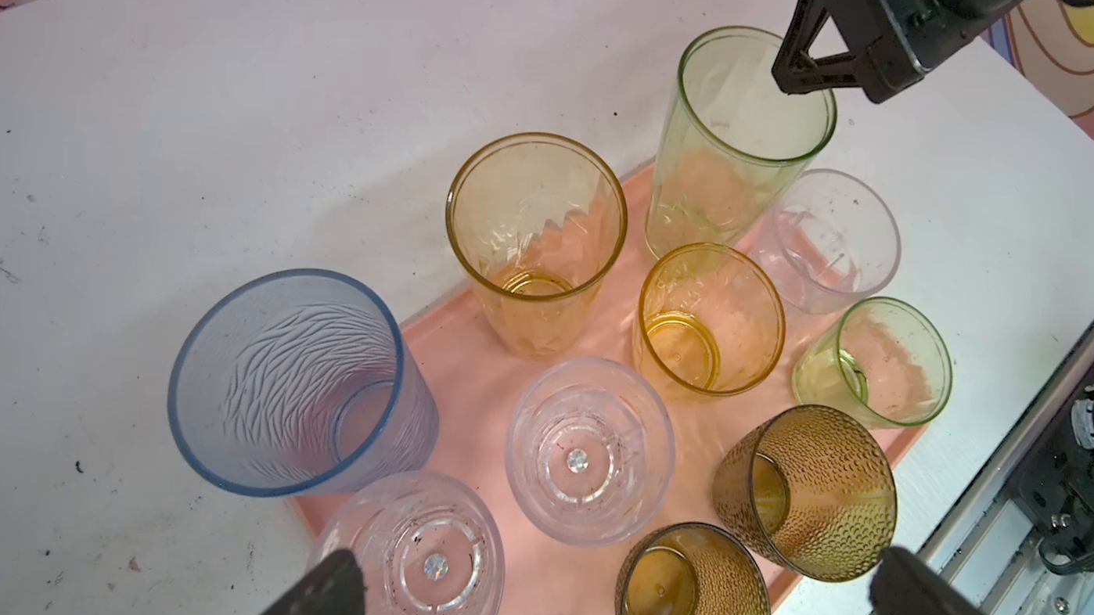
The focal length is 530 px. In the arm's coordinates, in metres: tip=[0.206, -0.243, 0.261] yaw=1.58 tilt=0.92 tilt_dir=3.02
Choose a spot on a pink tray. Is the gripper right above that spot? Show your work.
Pink tray: at (563, 580)
Where the gripper would land: (548, 558)
Offset right in the image ≈ 0.009 m
Offset up in the image ≈ -0.010 m
Image right, in the arm's axes = (cos(yaw), sin(yaw)) = (cos(1.58), sin(1.58)) = (-0.009, 1.000)
Image up, in the arm's axes = (-sin(yaw), cos(yaw)) = (-1.000, -0.009)
Move = offset right × image right + offset up × image up = 0.009 × (-0.009, 1.000) + (-0.010) × (-1.000, -0.009) = (0.010, 0.009) m
Target = tip + move = (0.206, -0.243) + (0.010, 0.009) = (0.216, -0.234) m
Length of the move = √(0.010² + 0.009²) = 0.013 m
Lined up (within 0.02 m)? 0.013 < 0.02, so yes
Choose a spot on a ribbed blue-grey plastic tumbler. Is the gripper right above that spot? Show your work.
Ribbed blue-grey plastic tumbler: at (296, 352)
Where the gripper would land: (548, 558)
Offset right in the image ≈ -0.130 m
Offset up in the image ≈ 0.086 m
Image right, in the arm's axes = (cos(yaw), sin(yaw)) = (cos(1.58), sin(1.58)) = (-0.009, 1.000)
Image up, in the arm's axes = (-sin(yaw), cos(yaw)) = (-1.000, -0.009)
Move = offset right × image right + offset up × image up = -0.130 × (-0.009, 1.000) + 0.086 × (-1.000, -0.009) = (-0.085, -0.131) m
Target = tip + move = (0.206, -0.243) + (-0.085, -0.131) = (0.121, -0.374) m
Length of the move = √((-0.085)² + (-0.131)²) = 0.156 m
Lined up (within 0.02 m)? 0.156 ≥ 0.02, so no
